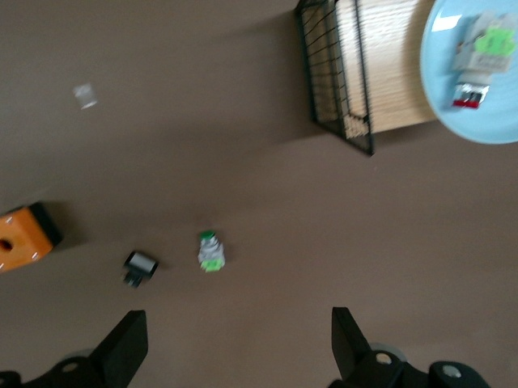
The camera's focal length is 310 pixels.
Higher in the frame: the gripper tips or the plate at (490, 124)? In the frame, the plate at (490, 124) appears higher than the gripper tips.
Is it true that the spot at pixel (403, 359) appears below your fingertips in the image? Yes.
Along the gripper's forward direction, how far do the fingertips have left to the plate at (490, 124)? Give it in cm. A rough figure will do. Looks like 17 centimetres.
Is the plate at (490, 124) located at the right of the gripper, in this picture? Yes
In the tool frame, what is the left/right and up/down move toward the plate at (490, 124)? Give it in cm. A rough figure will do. Go 25 centimetres to the right and 12 centimetres up.
